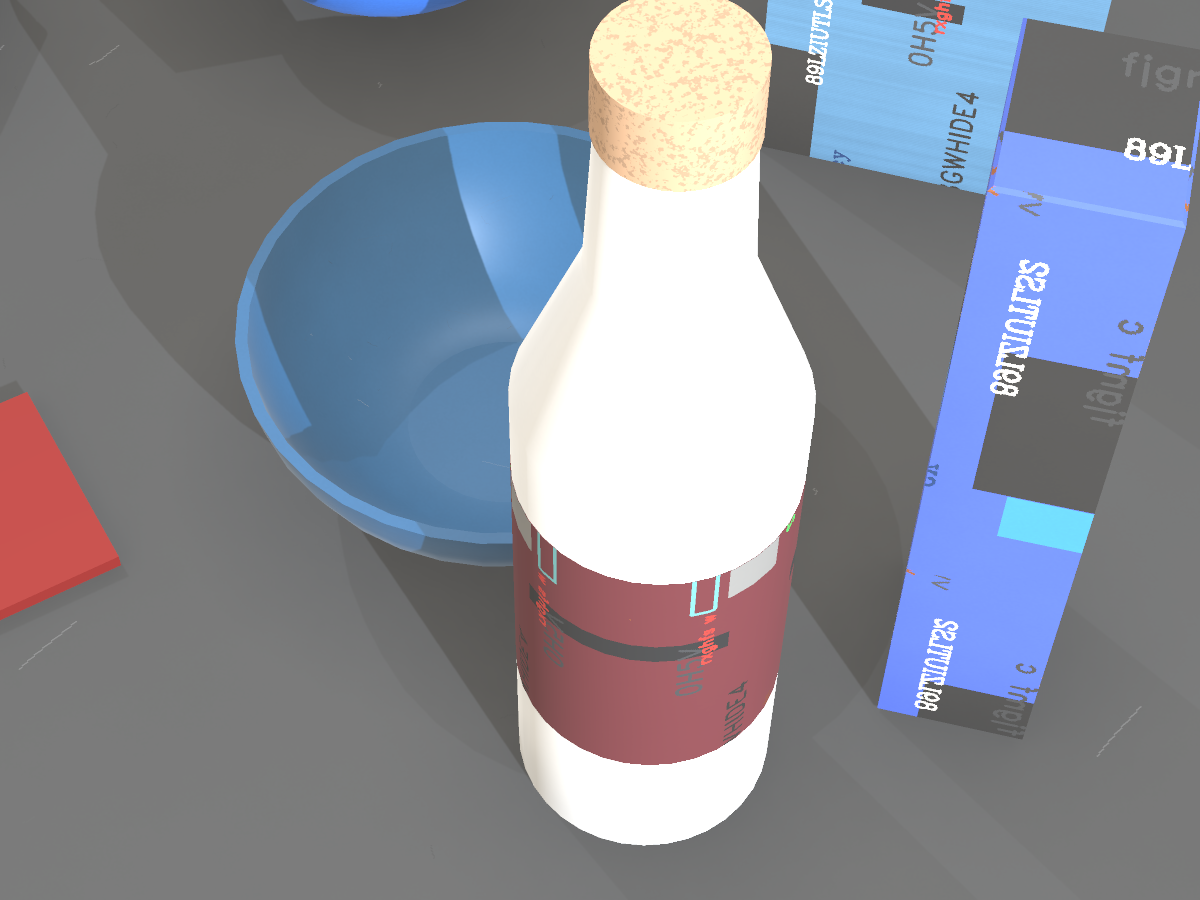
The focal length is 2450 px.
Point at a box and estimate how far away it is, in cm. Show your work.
Location: (1042, 364)
Edges: (950, 360), (1130, 398)
Apparent size = √((1130 - 950)² + (398 - 360)²) = 184 px
Actual size ≈ 3.5 cm
Depth = focal length × actual size / apparent size = 2450 × 3.5 / 184 = 46.6 cm
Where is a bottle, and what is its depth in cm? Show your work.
Location: (659, 446)
Edges: (509, 422), (813, 422)
Apparent size = 813 - 509 = 304 px
Actual size ≈ 5.8 cm
Depth = focal length × actual size / apparent size = 2450 × 5.8 / 304 = 46.7 cm
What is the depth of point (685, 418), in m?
0.448
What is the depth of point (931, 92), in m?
0.664
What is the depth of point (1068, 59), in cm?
45.7
